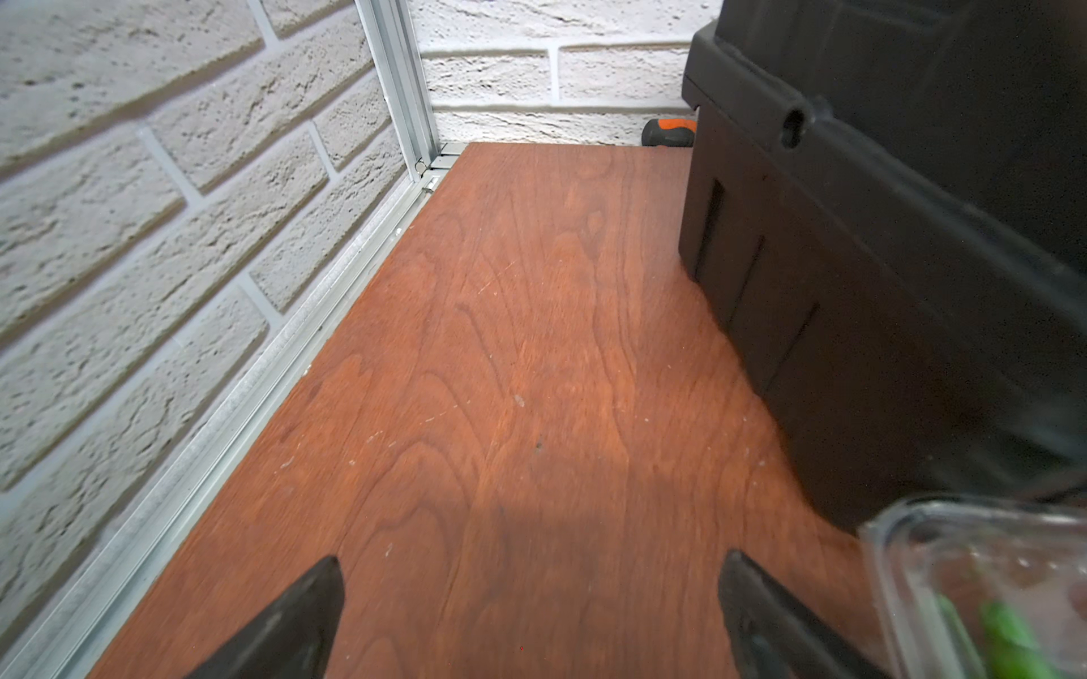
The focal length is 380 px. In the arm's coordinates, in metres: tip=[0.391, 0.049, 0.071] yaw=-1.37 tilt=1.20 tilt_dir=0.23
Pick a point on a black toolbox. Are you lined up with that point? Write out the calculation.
Black toolbox: at (881, 236)
Spot straight below the gripper: (552, 612)
Gap right in the picture ~ 0.091 m
Gap up in the picture ~ 0.058 m
Picture right, in the arm's axes = (cos(yaw), sin(yaw)) = (cos(-1.37), sin(-1.37)) = (0.199, -0.980)
Picture up, in the arm's axes = (-sin(yaw), cos(yaw)) = (0.980, 0.199)
Move = gap right * picture right + gap up * picture up = 0.091 * (0.199, -0.980) + 0.058 * (0.980, 0.199) = (0.075, -0.078) m
New position = tip + move = (0.391, 0.049) + (0.075, -0.078) = (0.466, -0.029) m
Distance to move = sqrt(0.075**2 + (-0.078)**2) = 0.108 m
Lined up (within 0.02 m)? 0.108 >= 0.02, so no
